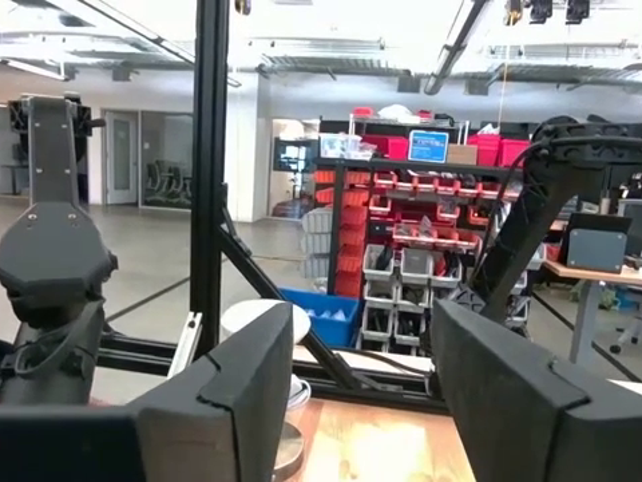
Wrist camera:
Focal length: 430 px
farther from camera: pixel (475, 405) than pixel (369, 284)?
No

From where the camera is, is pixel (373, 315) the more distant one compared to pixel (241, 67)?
No

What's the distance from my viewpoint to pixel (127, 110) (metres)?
5.37 m

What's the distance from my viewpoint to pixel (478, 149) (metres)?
2.12 m

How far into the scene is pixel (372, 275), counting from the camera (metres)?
2.22 m

